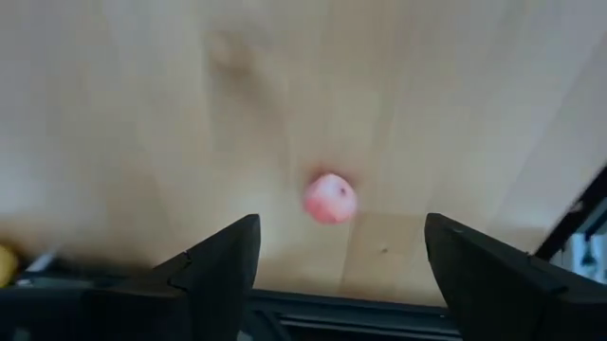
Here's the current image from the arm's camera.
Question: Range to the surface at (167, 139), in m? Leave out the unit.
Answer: 0.196

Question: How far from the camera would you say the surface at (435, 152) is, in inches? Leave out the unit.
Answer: 7.9

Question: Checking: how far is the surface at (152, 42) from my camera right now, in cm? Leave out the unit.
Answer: 16.1

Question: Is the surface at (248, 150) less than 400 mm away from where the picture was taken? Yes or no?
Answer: Yes.

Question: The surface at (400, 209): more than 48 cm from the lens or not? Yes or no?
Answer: No.

